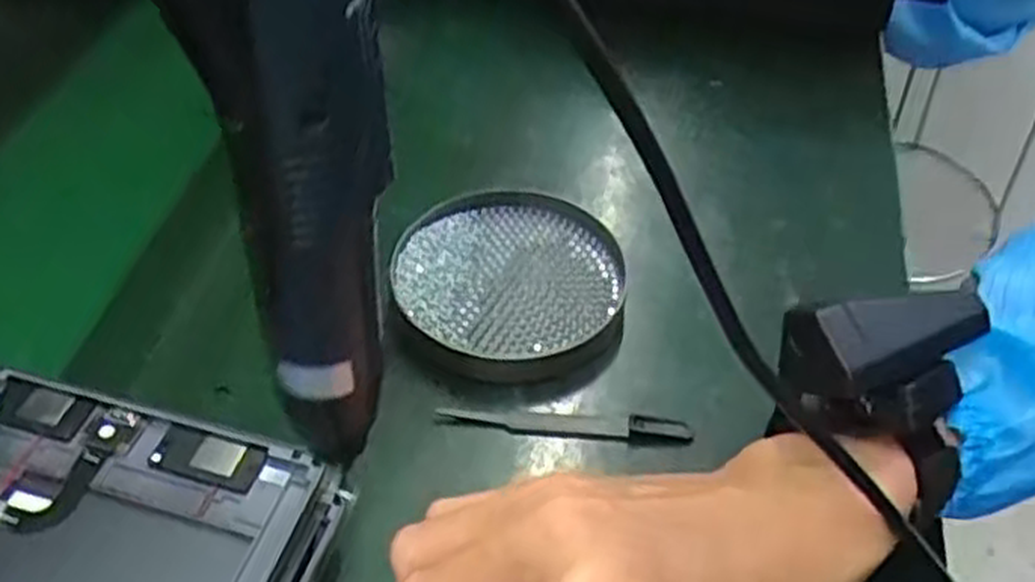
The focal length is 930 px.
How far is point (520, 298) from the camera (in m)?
0.445
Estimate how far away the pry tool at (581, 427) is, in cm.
41.3
